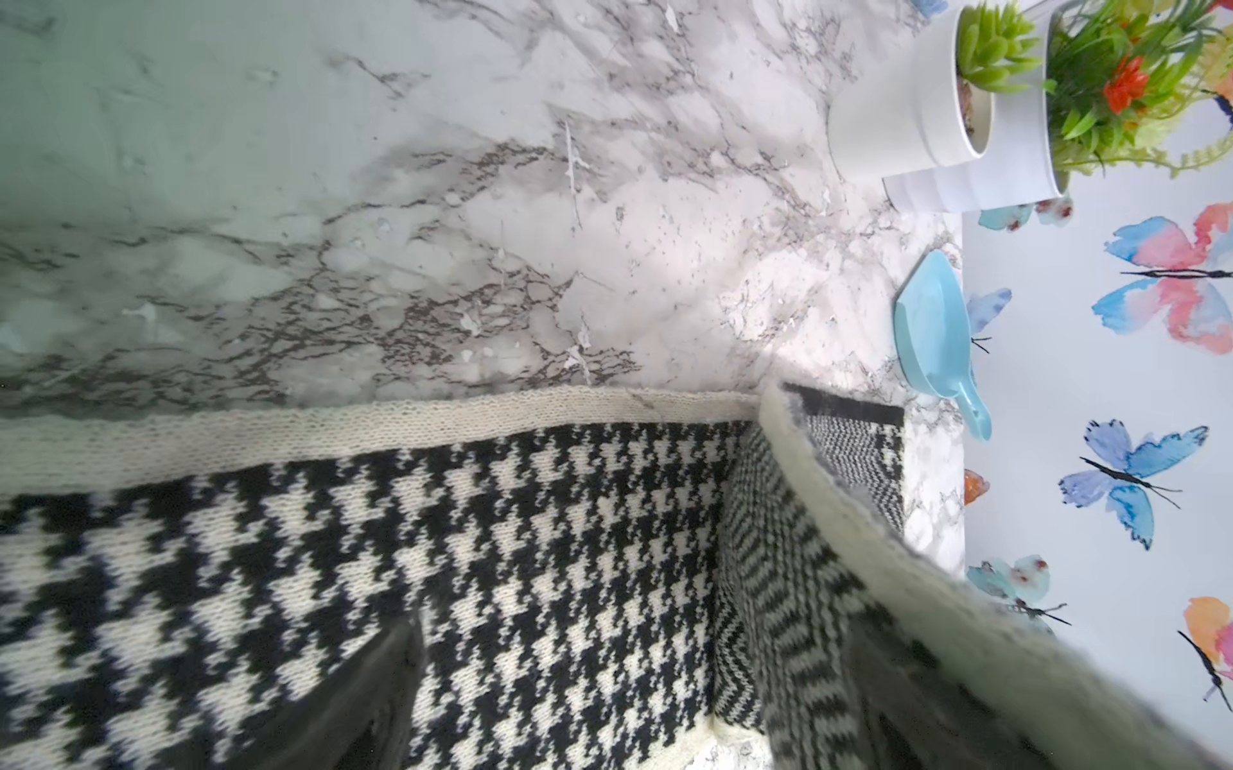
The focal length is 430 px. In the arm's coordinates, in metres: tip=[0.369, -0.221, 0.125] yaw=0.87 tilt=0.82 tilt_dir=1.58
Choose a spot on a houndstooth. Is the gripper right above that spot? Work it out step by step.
Houndstooth: at (468, 532)
Going straight down, the gripper lands at: (461, 531)
Gap right in the image ≈ 0.003 m
Gap up in the image ≈ -0.002 m
Image right, in the arm's axes = (cos(yaw), sin(yaw)) = (cos(0.87), sin(0.87)) = (0.645, 0.764)
Image up, in the arm's axes = (-sin(yaw), cos(yaw)) = (-0.764, 0.645)
Move = gap right × image right + gap up × image up = 0.003 × (0.645, 0.764) + (-0.002) × (-0.764, 0.645) = (0.003, 0.001) m
New position = tip + move = (0.369, -0.221) + (0.003, 0.001) = (0.372, -0.220) m
Length of the move = √(0.003² + 0.001²) = 0.003 m
Lined up (within 0.02 m)? 0.003 < 0.02, so yes
